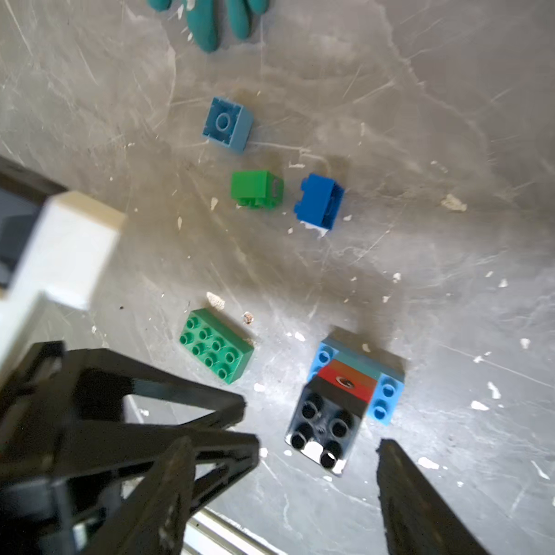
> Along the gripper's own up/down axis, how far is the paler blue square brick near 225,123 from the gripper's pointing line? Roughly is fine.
8cm up
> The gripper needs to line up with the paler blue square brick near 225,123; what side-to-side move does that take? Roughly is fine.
5cm left
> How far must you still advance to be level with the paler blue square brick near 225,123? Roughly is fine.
About 23cm
